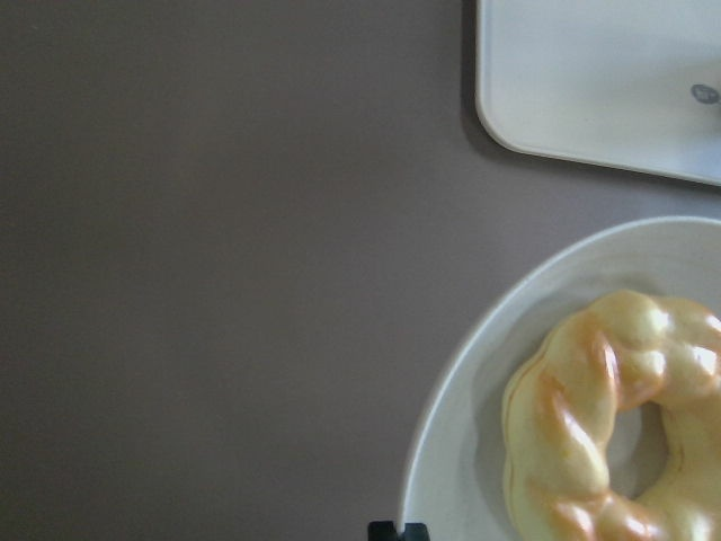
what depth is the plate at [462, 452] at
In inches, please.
About 7.5 in.
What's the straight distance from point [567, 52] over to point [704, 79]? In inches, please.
About 5.3 in.
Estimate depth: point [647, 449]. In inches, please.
About 7.7 in.
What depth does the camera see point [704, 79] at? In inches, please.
About 17.2 in.
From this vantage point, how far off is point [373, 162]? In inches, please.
About 13.6 in.
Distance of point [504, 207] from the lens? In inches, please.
About 14.5 in.
